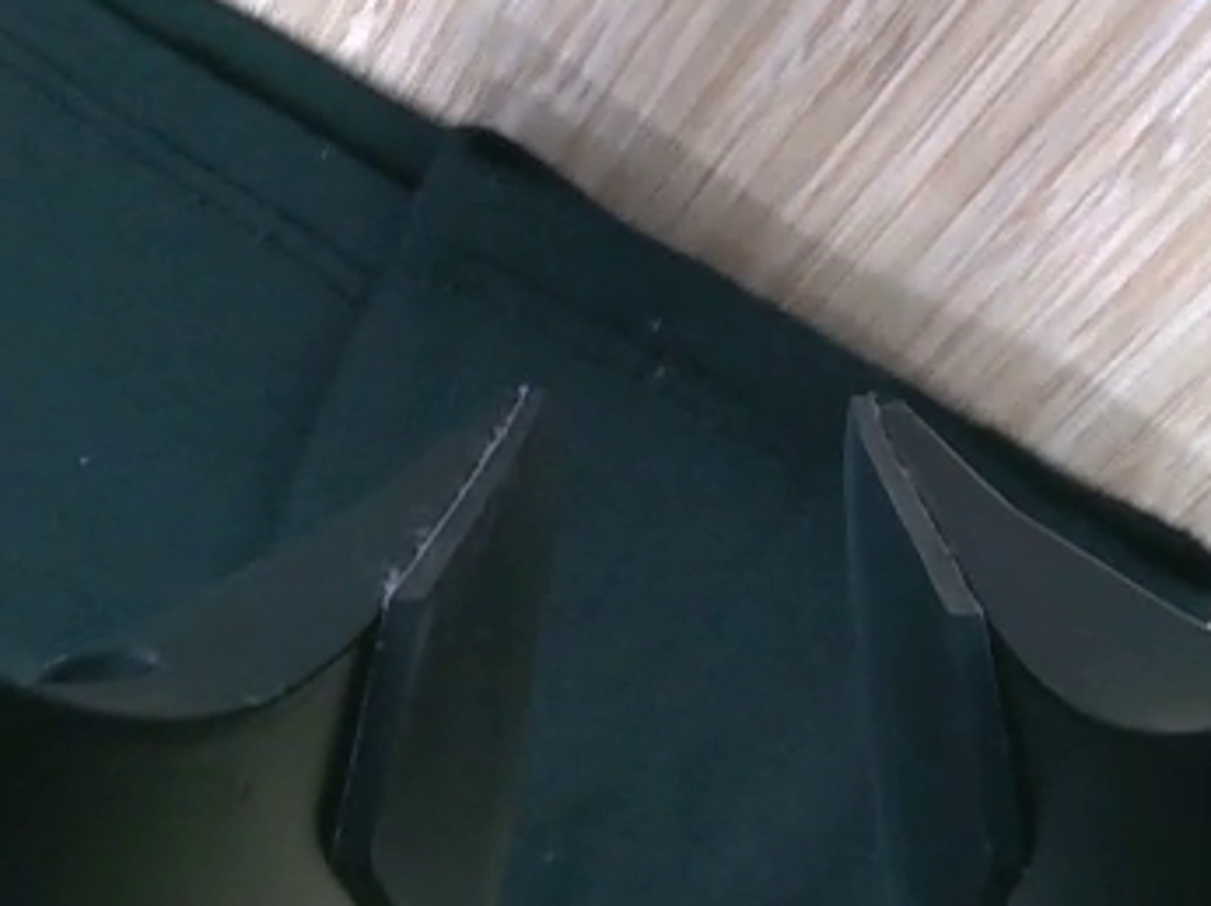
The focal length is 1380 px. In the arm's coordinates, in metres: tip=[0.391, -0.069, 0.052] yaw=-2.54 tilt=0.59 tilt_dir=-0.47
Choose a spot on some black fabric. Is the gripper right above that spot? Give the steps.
Black fabric: at (22, 288)
Where the gripper would land: (781, 300)
Offset right in the picture ≈ -0.124 m
Offset up in the picture ≈ -0.012 m
Picture right, in the arm's axes = (cos(yaw), sin(yaw)) = (cos(-2.54), sin(-2.54)) = (-0.824, -0.566)
Picture up, in the arm's axes = (-sin(yaw), cos(yaw)) = (0.566, -0.824)
Move = offset right × picture right + offset up × picture up = -0.124 × (-0.824, -0.566) + (-0.012) × (0.566, -0.824) = (0.095, 0.080) m
Goal = tip + move = (0.391, -0.069) + (0.095, 0.080) = (0.486, 0.011) m
Distance to move = √(0.095² + 0.080²) = 0.124 m
Lined up (within 0.02 m)? 0.124 ≥ 0.02, so no
